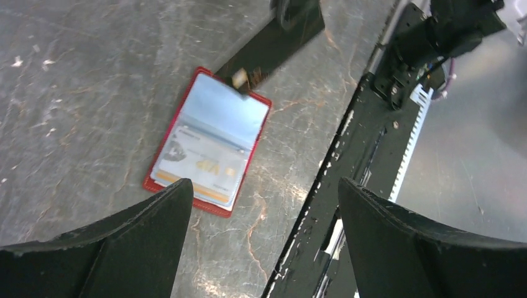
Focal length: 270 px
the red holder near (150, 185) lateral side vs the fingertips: left
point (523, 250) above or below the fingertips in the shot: below
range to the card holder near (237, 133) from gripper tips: 7 inches
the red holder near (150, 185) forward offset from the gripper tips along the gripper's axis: 3 inches
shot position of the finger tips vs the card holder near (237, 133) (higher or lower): lower
